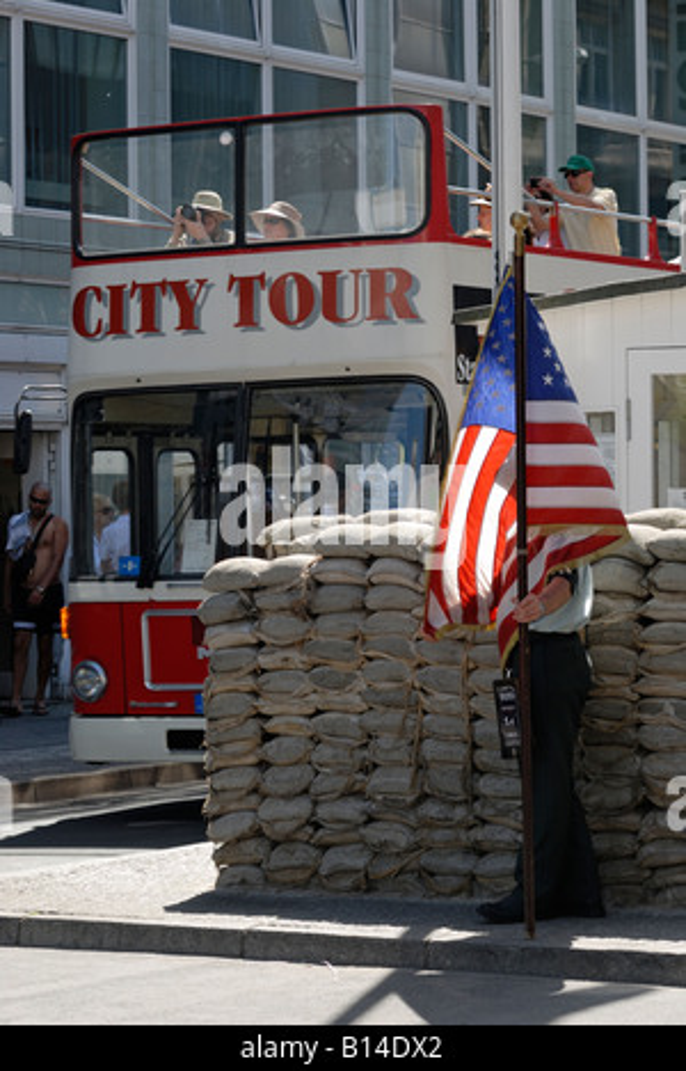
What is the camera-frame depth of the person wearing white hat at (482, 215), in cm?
1551.6
